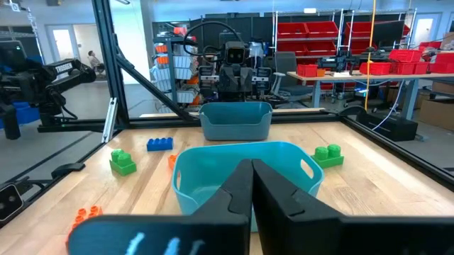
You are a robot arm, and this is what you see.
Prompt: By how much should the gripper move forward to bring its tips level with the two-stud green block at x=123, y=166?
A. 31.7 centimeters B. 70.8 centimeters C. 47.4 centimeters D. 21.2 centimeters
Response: A.

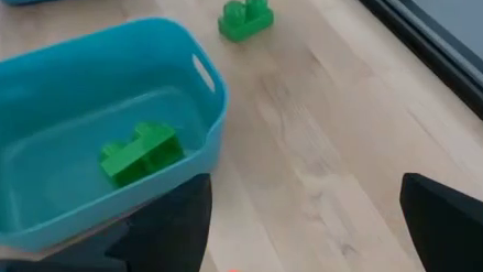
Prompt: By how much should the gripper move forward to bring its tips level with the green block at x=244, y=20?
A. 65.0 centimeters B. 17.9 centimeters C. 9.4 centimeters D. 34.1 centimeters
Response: D.

